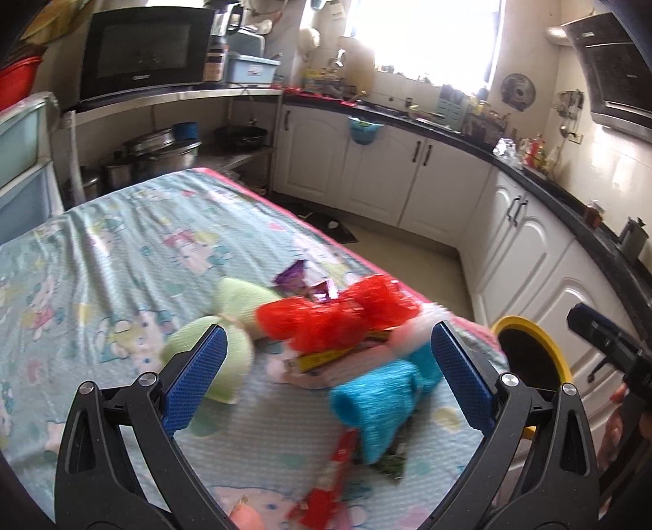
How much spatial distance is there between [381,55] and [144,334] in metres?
2.101

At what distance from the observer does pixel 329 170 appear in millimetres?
1437

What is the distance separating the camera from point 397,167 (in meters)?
1.313

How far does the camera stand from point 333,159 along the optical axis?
139.0 cm

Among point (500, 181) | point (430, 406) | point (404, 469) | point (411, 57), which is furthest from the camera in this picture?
point (411, 57)

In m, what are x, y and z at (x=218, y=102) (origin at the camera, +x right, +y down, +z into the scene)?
(-0.665, -0.975, 1.236)

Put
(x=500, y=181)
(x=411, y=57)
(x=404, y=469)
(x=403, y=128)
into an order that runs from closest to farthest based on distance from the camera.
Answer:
1. (x=404, y=469)
2. (x=500, y=181)
3. (x=403, y=128)
4. (x=411, y=57)

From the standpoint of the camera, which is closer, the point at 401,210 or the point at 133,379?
the point at 133,379

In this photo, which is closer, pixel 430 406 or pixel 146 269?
pixel 430 406

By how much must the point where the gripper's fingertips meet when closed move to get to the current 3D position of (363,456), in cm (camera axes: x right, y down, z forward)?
(2.7, 10.3, 0.4)

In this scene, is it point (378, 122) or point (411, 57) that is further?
point (411, 57)

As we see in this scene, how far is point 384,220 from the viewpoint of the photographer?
1531 mm

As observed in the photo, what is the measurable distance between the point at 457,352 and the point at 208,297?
0.269 metres

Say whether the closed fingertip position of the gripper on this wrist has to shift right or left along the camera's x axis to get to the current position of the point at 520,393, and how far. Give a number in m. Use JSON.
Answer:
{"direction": "right", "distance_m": 0.063}

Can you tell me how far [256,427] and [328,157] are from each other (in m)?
1.427

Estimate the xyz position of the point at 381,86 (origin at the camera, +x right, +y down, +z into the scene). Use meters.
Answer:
(0.416, -1.285, 1.516)

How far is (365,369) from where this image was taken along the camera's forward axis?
209mm

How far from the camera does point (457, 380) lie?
3.19 inches

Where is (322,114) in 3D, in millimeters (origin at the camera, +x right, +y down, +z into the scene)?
(-16, -814, 1249)

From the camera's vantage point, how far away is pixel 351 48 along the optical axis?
1.357m

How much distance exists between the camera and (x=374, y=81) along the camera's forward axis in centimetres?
150.9

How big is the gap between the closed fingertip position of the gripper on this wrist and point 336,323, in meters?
0.079

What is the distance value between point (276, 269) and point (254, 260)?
0.036 meters

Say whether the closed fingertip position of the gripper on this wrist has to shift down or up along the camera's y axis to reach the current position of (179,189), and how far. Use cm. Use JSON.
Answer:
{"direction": "up", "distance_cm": 18.8}

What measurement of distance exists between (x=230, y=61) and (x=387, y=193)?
43.86 inches

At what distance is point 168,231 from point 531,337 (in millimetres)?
747

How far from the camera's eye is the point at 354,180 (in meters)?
1.433
